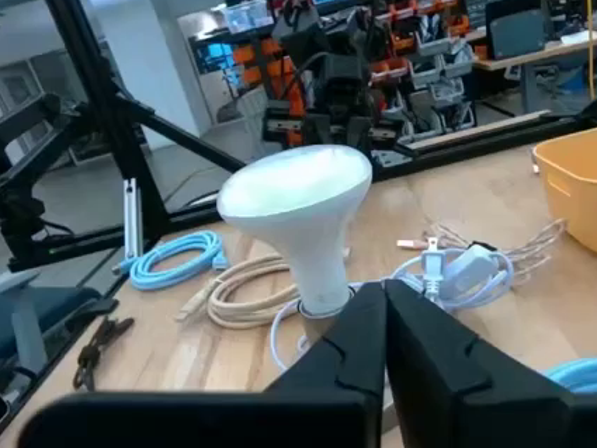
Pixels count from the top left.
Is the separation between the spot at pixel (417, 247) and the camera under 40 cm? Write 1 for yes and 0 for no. 0
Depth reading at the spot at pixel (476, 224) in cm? 50.2 cm
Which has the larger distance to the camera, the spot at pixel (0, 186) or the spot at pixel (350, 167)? the spot at pixel (0, 186)
